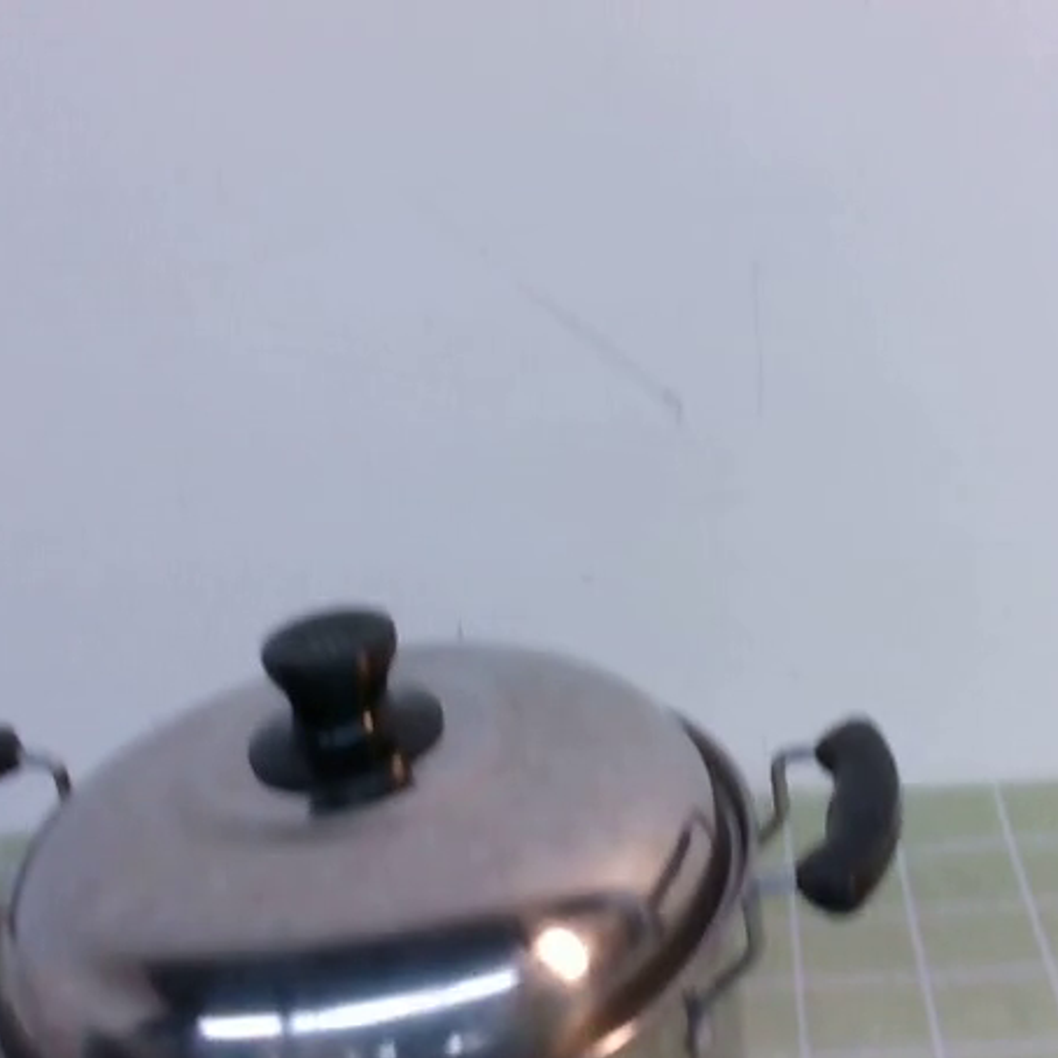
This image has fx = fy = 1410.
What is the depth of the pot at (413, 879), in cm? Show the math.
Actual size ≈ 24.3 cm
Edge pixels: (24, 863), (889, 863)
Apparent size = 889 - 24 = 865 px
Depth = focal length · actual size / apparent size = 1410 · 24.3 / 865 = 39.6 cm
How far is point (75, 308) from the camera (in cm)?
57.9
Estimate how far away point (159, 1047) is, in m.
0.341
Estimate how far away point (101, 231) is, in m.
0.564
